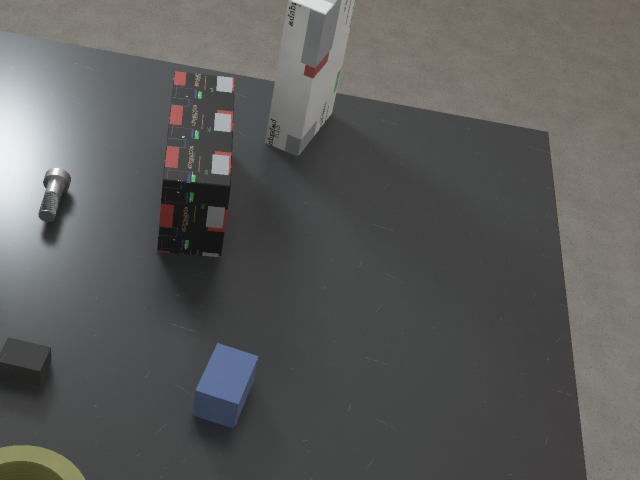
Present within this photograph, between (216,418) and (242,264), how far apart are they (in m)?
0.182

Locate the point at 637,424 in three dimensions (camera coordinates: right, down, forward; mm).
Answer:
(609, 354, 2027)

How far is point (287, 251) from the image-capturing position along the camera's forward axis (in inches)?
40.02

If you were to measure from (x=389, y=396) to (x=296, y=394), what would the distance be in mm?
81

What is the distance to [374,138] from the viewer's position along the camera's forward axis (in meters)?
1.160

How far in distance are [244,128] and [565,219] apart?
1435 mm

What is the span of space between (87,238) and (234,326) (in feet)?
0.550

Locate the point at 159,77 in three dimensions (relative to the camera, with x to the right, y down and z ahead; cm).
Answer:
(-17.8, -18.1, 117.5)

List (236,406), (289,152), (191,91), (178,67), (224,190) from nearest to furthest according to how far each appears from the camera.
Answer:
(236,406) < (224,190) < (191,91) < (289,152) < (178,67)

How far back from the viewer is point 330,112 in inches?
46.08

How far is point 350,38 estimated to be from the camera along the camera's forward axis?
2.794 m

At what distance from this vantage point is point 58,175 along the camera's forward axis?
1004 millimetres

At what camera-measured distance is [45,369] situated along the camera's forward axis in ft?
2.841

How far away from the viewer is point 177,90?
1.015 m

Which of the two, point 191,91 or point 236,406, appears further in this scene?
point 191,91

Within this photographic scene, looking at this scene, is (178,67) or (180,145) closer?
(180,145)

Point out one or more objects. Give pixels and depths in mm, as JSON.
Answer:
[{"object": "block", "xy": [24, 361], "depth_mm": 853}, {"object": "bolt", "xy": [53, 192], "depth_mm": 994}]

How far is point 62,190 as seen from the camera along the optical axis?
3.300 feet
